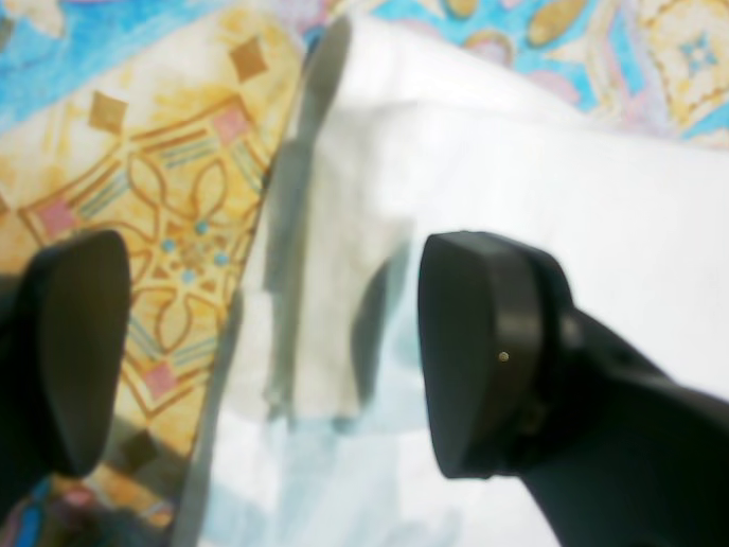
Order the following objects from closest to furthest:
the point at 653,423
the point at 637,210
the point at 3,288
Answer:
the point at 653,423 < the point at 3,288 < the point at 637,210

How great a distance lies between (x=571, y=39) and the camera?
0.162 meters

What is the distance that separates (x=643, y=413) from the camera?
0.235 ft

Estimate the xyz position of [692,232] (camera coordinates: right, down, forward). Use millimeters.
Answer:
(79, -10, 151)

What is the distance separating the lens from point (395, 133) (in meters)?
0.118

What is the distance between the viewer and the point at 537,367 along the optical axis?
8.1 centimetres

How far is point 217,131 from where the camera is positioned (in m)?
0.133

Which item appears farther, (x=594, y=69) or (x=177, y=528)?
(x=594, y=69)

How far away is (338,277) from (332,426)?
33mm

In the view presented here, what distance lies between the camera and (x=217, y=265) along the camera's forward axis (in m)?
0.134

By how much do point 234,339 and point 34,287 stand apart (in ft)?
0.199

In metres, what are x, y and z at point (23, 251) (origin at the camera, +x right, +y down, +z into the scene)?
(-0.076, -0.005, 0.121)

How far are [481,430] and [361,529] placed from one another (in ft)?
0.198

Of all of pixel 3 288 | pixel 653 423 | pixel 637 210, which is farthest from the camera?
pixel 637 210

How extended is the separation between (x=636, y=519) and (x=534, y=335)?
2.5 centimetres

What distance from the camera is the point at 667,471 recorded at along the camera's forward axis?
0.069 metres

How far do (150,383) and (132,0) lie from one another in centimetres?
8.7

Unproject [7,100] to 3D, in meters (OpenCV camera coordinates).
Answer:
(-0.077, -0.038, 0.118)

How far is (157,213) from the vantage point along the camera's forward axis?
0.129m

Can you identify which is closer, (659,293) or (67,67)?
(67,67)

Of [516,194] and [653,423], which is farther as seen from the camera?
[516,194]

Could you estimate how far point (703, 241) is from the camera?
0.500ft
